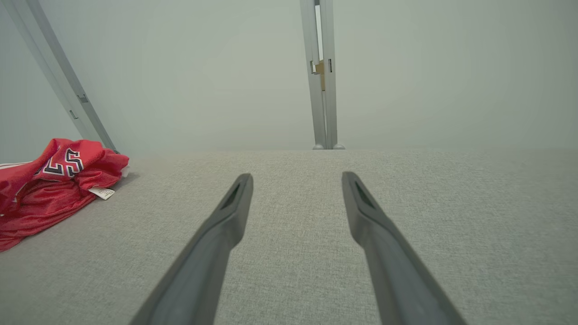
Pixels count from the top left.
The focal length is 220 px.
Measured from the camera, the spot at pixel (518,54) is 48.7cm away.
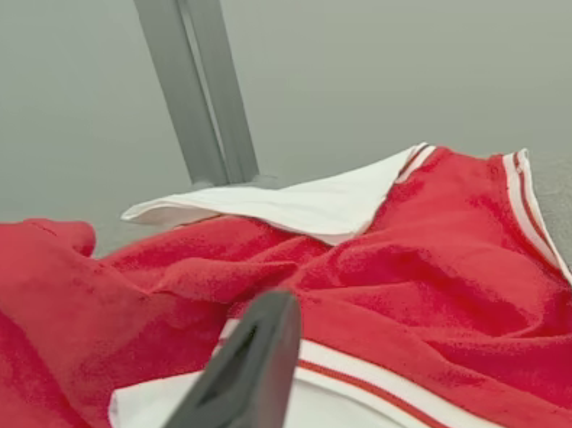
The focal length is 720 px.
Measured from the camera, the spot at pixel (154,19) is 71.2cm away.
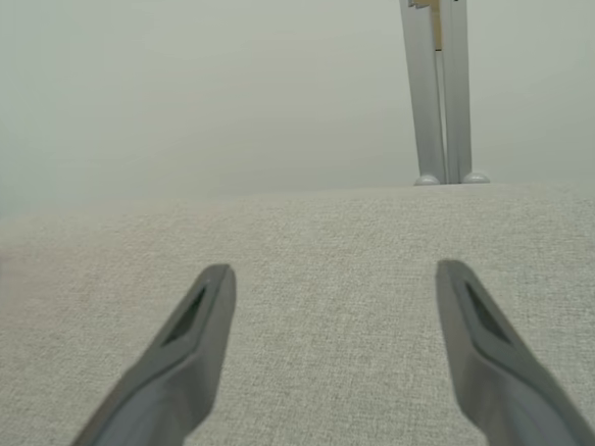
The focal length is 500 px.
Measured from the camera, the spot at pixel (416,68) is 64.6cm away.
